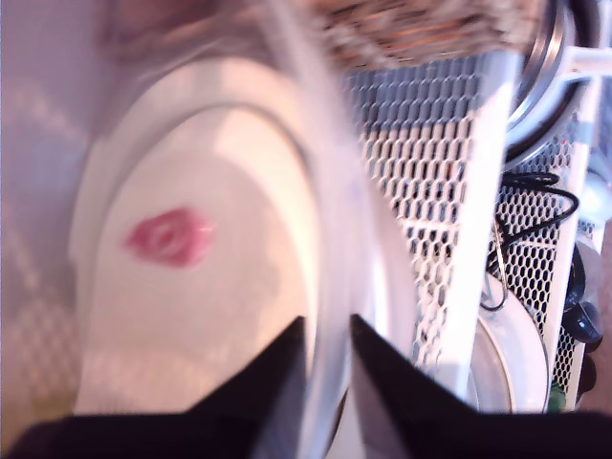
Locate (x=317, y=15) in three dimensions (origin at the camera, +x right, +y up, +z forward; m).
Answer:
(0.000, 0.104, 0.202)

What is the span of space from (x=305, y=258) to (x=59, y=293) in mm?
273

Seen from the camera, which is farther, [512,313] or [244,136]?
[512,313]

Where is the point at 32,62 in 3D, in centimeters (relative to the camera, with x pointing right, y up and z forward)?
(-21.2, 13.2, 32.4)

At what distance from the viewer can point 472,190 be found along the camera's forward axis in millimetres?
254

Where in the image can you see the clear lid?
(190, 250)

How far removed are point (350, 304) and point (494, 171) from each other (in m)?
0.14

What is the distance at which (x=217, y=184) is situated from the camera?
0.21 meters

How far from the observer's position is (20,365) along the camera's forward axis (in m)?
0.34

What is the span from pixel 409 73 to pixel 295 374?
23.3 cm

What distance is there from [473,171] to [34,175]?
31.9 cm

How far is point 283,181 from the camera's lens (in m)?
0.18

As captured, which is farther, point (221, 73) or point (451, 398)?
point (221, 73)

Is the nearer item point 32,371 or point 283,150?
point 283,150

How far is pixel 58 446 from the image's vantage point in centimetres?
5.4

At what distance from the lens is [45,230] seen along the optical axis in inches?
13.43

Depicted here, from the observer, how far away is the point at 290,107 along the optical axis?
184 mm

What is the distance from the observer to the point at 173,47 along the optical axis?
273 mm
